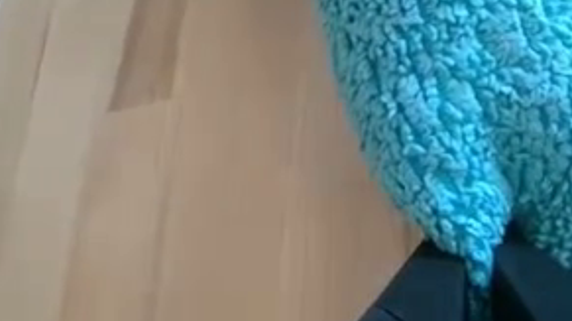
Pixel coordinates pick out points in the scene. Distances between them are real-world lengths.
- dist pixel (213, 52) to pixel (561, 52): 0.085 metres
- camera distance difference pixel (213, 52) vs pixel (441, 10): 0.053 metres
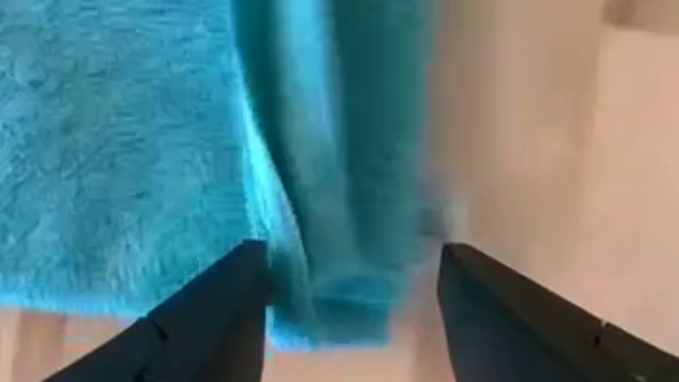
- dist pixel (473, 268) to pixel (287, 197): 0.055 metres
- camera distance difference pixel (360, 266) vs pixel (473, 268): 0.050 metres
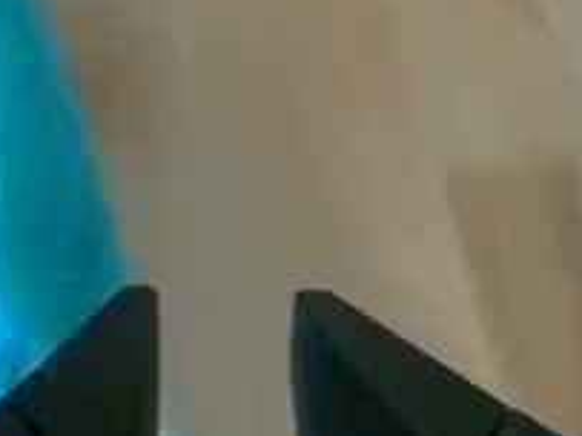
- dist pixel (437, 47) to pixel (391, 7): 0.015 metres
